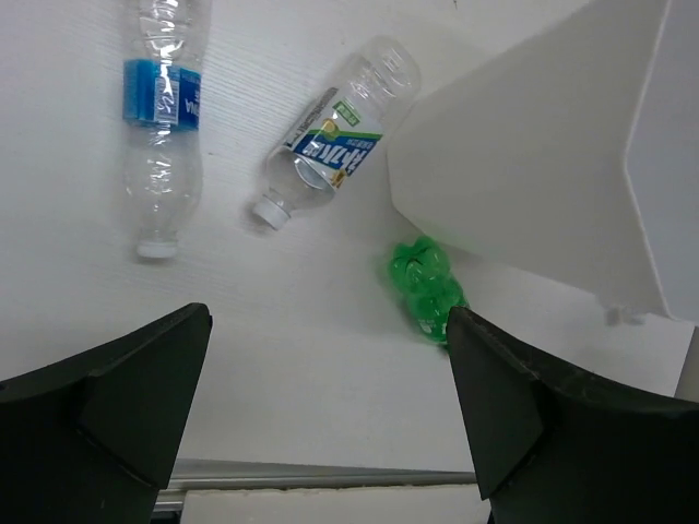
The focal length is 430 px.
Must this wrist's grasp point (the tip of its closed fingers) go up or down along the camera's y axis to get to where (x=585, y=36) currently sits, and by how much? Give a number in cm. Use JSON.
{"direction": "up", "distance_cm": 13.3}

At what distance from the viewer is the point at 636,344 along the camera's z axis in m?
0.655

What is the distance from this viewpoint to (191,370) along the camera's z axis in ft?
0.443

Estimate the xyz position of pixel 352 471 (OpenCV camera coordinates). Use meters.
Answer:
(0.013, 0.240, 0.499)

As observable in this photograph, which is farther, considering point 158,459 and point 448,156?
point 448,156

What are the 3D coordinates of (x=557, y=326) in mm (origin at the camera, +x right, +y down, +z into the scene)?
(297, 83, 585)

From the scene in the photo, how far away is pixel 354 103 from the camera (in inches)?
14.50

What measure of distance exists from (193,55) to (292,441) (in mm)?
391

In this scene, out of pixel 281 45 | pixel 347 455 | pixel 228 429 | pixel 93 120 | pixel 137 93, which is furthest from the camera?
pixel 347 455

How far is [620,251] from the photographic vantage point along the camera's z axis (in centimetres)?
21.1

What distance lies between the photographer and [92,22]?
34.0 cm

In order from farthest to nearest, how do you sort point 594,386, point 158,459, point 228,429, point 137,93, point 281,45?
point 228,429 → point 281,45 → point 137,93 → point 158,459 → point 594,386

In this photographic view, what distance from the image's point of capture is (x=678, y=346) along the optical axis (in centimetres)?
69.6

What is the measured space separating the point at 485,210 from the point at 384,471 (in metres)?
0.359

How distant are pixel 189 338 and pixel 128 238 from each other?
284mm

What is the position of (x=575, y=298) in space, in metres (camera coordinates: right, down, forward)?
(0.323, 0.045, 0.589)

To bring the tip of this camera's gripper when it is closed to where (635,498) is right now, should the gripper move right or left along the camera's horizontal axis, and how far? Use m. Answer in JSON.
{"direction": "right", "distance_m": 0.046}

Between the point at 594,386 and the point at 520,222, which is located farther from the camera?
the point at 520,222

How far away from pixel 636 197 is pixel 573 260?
0.212 feet

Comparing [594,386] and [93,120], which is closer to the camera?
[594,386]

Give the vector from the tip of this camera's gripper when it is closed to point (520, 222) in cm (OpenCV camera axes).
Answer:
(12.1, -4.5, 12.6)

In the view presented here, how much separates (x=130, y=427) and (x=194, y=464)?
0.383 metres

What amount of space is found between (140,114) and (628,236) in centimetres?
32.2

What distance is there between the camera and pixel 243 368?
431 millimetres

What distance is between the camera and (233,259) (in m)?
0.411

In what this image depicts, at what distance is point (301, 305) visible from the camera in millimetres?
444

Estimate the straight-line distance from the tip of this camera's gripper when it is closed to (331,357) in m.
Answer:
0.326
